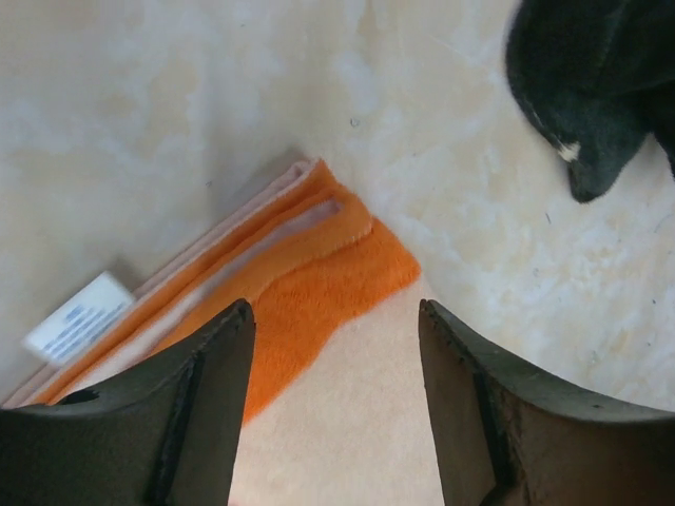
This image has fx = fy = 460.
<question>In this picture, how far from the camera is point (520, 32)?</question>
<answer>207 mm.</answer>
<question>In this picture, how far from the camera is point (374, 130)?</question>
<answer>197 mm.</answer>
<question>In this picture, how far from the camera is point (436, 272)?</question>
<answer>231 mm.</answer>
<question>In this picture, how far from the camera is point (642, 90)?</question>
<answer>203 mm.</answer>
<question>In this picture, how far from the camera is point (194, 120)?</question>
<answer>168 mm.</answer>
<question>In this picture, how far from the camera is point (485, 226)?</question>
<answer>235 mm.</answer>
